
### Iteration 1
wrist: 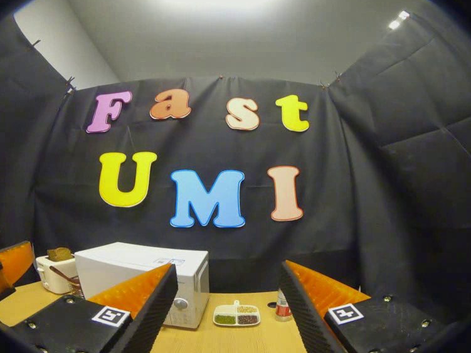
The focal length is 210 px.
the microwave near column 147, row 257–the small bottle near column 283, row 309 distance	0.458 meters

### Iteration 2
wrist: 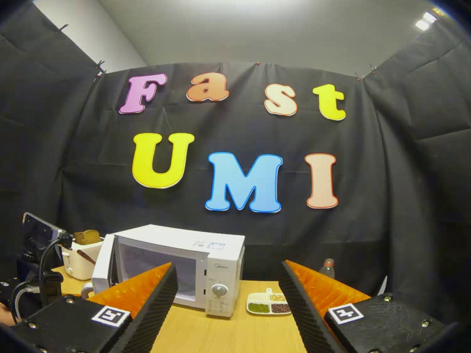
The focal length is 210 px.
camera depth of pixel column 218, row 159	0.925 meters
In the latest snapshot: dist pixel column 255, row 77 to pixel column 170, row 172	0.773 meters
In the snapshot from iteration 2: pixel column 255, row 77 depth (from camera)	1.029 meters
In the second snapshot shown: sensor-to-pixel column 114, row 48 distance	1.509 meters
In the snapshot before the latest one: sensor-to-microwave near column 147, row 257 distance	0.529 meters
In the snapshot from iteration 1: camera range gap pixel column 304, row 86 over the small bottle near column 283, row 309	0.676 meters
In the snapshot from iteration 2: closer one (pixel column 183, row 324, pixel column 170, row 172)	pixel column 183, row 324
